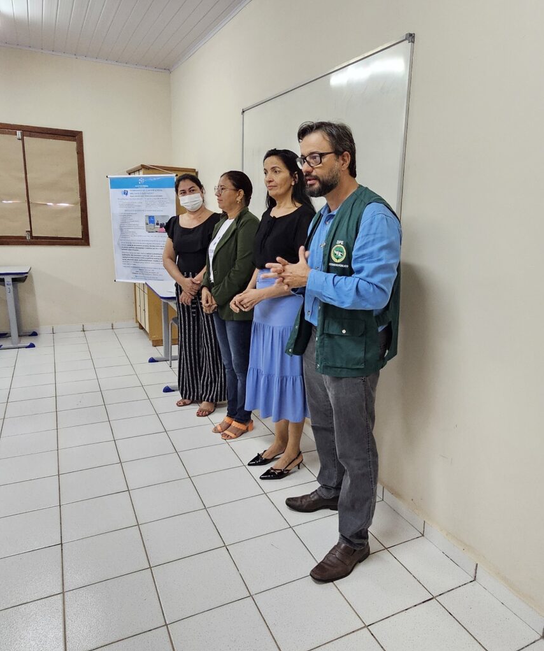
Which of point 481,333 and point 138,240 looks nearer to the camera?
point 481,333

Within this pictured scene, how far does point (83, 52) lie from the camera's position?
4541 mm

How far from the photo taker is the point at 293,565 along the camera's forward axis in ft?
5.69

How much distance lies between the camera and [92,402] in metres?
3.25

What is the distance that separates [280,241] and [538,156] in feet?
3.46

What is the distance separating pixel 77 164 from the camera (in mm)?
4869

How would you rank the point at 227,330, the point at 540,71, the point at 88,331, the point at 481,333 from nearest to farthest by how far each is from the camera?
the point at 540,71
the point at 481,333
the point at 227,330
the point at 88,331

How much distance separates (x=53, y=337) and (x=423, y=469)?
4.39 meters

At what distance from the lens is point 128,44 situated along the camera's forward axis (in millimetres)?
4272

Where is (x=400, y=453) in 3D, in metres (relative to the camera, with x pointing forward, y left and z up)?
(2.05, -0.60, -0.59)

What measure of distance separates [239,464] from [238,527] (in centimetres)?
53

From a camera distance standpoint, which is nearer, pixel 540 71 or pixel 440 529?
pixel 540 71

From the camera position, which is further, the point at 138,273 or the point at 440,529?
the point at 138,273

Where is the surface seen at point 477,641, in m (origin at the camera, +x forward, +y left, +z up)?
(1.43, -0.67, -1.02)

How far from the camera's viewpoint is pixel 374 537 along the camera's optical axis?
6.25 feet

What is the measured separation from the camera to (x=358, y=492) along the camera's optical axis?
1.66 m

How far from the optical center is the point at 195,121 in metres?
4.39

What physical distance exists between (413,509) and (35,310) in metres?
4.58

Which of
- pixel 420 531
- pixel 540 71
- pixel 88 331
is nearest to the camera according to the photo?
pixel 540 71

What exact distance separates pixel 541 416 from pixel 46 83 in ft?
17.4

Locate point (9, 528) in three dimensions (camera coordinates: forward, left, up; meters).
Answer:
(1.91, 1.13, -0.88)

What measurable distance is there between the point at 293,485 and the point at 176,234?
177 centimetres

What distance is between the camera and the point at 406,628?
147 centimetres
